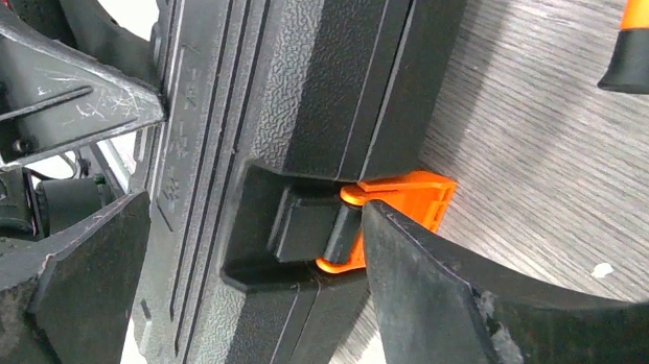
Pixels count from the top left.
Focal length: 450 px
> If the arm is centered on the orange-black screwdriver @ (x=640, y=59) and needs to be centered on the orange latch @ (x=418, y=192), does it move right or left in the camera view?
Left.
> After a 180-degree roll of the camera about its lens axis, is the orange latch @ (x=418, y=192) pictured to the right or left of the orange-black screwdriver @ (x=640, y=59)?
Right.
